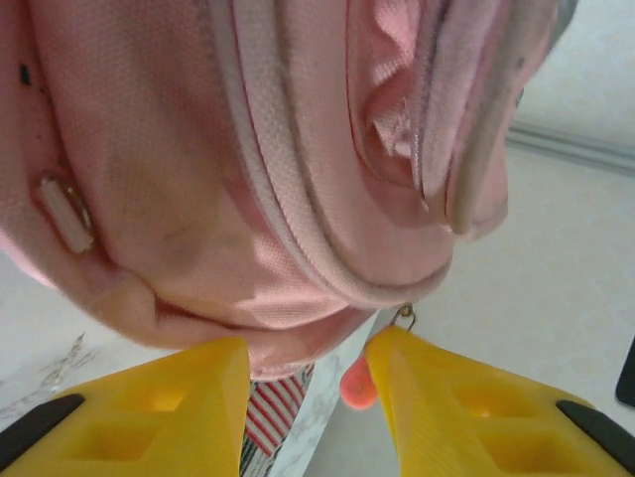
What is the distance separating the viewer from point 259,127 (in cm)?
6.4

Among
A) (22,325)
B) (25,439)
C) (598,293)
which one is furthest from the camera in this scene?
(598,293)

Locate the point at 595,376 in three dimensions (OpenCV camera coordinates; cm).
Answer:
(41.0, 20.4, 56.4)

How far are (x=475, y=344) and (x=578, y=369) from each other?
14.5cm

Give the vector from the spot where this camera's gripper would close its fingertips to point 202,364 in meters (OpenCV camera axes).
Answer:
(-0.023, -0.005, -0.019)

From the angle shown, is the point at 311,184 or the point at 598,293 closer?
the point at 311,184

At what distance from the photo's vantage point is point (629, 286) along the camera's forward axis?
0.587 metres

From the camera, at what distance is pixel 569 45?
20.20 inches

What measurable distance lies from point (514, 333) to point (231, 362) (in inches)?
25.33

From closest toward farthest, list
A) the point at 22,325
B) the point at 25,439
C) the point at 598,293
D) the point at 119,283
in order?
the point at 25,439, the point at 119,283, the point at 22,325, the point at 598,293

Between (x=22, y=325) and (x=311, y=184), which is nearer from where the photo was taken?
(x=311, y=184)

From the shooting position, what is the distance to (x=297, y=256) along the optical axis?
0.265ft

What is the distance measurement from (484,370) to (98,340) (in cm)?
14.7

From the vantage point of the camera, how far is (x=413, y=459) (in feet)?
0.241

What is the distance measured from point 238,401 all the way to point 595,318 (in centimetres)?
67.7

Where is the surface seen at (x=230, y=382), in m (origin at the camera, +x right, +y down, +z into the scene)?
(-0.017, 0.029, 0.077)

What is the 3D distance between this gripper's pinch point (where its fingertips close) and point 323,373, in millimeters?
409

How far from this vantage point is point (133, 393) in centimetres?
6.8

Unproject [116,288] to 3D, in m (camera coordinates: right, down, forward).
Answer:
(-0.041, 0.011, 0.079)

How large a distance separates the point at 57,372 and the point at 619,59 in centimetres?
66.5

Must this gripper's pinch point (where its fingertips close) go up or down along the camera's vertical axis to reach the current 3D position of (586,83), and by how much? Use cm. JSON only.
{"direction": "up", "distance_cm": 24.9}

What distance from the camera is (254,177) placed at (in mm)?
71

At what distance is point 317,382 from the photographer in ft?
1.536

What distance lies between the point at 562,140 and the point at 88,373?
76.0 cm

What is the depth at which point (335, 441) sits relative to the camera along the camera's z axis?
641 mm

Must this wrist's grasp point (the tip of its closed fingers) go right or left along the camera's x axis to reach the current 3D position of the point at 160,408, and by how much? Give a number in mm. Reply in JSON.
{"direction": "left", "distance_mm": 31}
